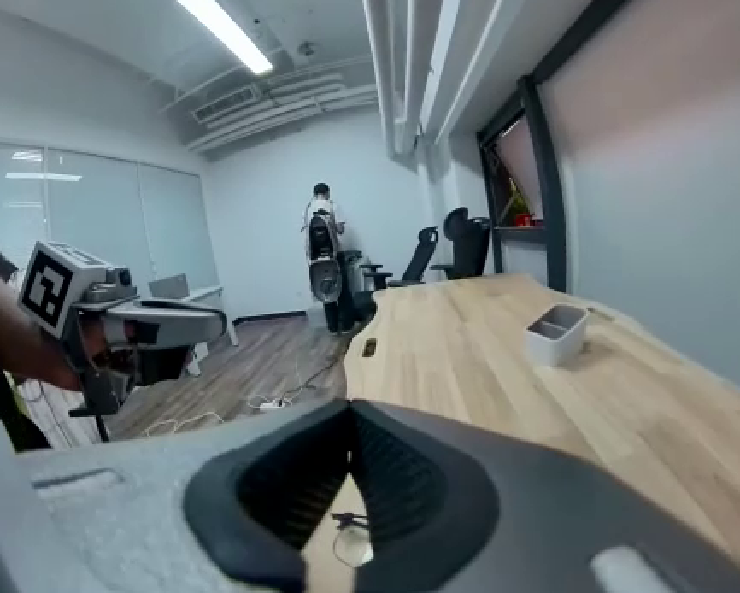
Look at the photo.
[request] How much farther than the surface at (481, 64) is the surface at (402, 226) from the camera? Measure in m.
[reply] 2.20
[request] How much farther than the surface at (532, 245) is the surface at (354, 296) from the camera? Measure in m.
[reply] 1.16
[request] How much farther than the surface at (552, 410) is the surface at (414, 246) from the camera? Measure in m.
[reply] 2.89
[request] How much distance separates the camera from the surface at (352, 53)? Measure in m.
[reply] 2.29
